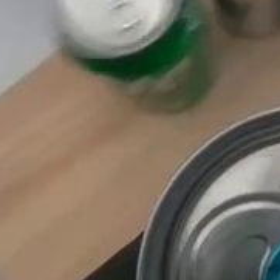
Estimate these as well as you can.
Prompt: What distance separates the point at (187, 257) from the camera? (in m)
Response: Its depth is about 0.084 m.

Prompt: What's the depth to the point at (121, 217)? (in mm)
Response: It's about 330 mm away.

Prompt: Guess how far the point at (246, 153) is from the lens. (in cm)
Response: About 8.7 cm.

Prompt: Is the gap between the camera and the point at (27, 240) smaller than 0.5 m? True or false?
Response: true

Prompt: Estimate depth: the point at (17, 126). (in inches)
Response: 13.9 in or so.

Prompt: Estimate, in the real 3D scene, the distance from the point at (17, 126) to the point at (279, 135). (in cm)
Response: It comes to 28.5 cm.

